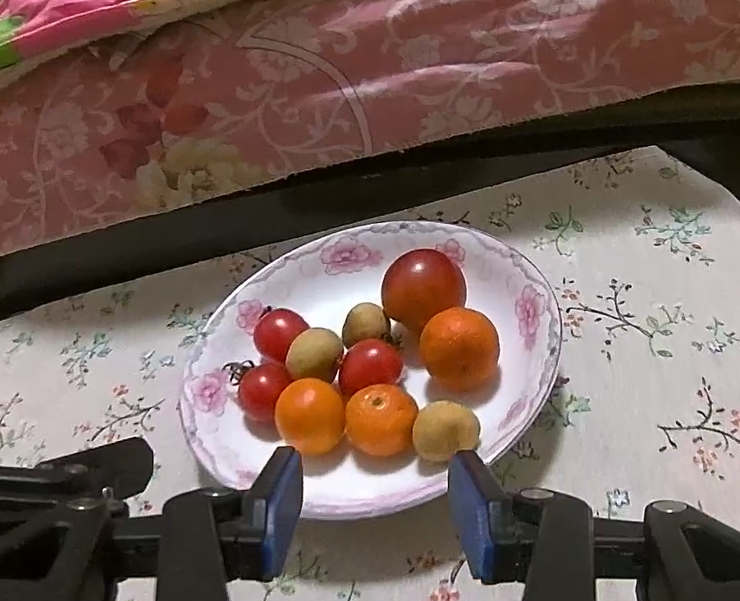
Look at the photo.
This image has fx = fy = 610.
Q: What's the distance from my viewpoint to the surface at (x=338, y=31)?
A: 32.9 cm
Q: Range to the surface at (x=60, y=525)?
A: 7.9 cm
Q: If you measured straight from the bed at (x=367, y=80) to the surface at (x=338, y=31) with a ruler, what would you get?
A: 3.4 cm
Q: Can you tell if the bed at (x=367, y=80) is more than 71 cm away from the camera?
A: nope
